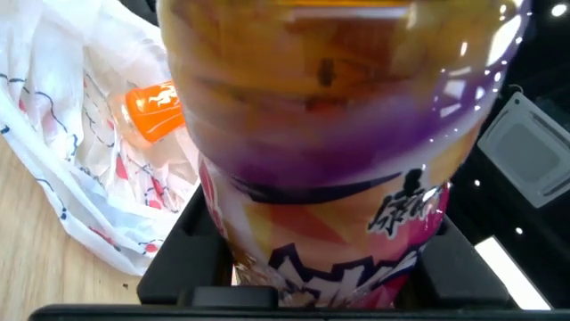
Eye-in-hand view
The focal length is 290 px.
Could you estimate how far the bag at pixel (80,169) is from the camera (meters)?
0.206 meters

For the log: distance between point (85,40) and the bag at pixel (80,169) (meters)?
0.157 meters

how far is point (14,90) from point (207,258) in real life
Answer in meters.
0.196 meters

